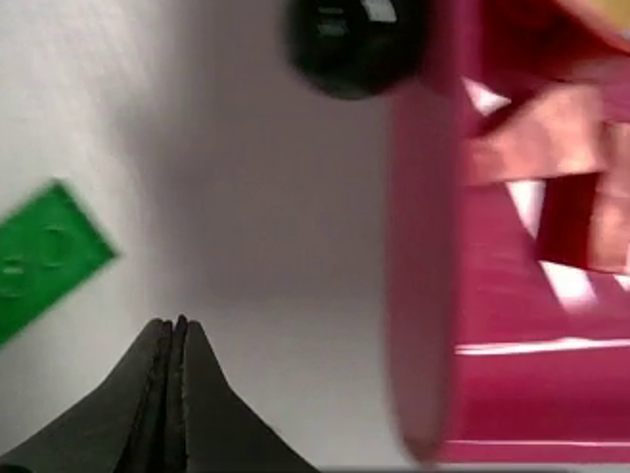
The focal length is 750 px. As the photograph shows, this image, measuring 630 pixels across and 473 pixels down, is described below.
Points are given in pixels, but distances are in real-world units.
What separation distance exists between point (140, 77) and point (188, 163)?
0.108ft

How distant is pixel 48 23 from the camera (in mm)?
235

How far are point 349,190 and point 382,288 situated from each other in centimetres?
3.9

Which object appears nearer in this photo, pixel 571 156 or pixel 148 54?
pixel 571 156

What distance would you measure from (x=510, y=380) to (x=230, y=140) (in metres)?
0.132

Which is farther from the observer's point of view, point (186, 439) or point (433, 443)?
point (433, 443)

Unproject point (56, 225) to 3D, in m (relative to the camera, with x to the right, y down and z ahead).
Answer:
(-0.083, -0.004, 0.231)

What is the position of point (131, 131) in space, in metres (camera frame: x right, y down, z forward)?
(-0.062, -0.035, 0.247)

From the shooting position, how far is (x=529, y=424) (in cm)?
15.9

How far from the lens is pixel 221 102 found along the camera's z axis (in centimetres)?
25.9

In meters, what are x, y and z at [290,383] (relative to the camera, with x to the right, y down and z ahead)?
(-0.010, 0.054, 0.275)

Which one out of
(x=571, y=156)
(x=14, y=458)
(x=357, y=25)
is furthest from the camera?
(x=571, y=156)

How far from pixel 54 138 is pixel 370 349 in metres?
0.138

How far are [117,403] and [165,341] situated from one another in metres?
0.032

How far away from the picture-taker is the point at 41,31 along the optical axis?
0.234 metres

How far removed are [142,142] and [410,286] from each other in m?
0.125

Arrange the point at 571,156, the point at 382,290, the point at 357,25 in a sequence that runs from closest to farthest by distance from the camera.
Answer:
the point at 357,25
the point at 571,156
the point at 382,290

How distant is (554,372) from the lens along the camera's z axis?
0.173m

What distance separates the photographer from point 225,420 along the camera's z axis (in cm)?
9.4

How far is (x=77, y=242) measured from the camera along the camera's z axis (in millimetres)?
235

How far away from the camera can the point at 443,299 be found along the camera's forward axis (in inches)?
5.56

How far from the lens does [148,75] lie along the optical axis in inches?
9.78

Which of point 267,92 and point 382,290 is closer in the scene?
point 267,92
